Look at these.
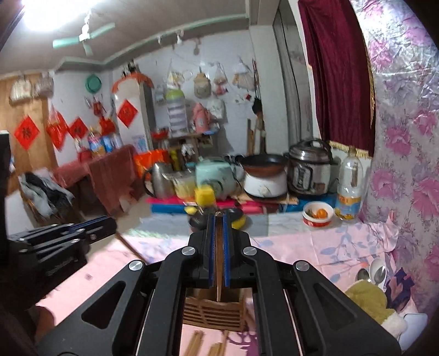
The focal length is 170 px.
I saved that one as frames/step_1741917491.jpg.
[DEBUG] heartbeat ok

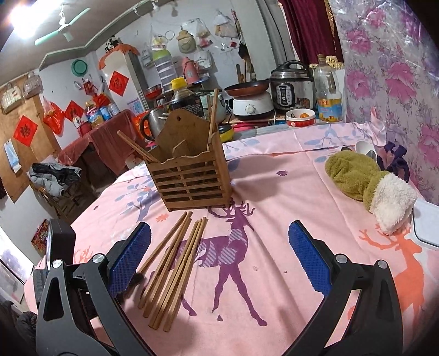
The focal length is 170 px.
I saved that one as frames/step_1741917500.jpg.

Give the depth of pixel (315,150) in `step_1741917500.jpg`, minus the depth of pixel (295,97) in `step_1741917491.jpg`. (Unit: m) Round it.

-1.4 m.

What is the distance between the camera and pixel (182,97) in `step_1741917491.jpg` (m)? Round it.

1.9 m.

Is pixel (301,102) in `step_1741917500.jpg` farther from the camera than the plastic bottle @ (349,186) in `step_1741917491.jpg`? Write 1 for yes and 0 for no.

1

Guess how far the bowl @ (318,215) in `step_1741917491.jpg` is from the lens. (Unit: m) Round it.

0.5 m.

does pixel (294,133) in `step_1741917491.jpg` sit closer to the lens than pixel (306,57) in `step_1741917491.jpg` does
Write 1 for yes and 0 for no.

0

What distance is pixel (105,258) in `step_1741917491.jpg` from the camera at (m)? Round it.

0.4 m.

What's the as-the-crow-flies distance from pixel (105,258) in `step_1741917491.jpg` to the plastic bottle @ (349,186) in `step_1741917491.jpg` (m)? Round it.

0.9 m.

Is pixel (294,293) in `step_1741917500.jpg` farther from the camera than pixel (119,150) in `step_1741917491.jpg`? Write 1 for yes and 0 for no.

0

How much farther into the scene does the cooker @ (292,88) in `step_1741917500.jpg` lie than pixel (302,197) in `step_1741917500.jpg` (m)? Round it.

0.4 m.

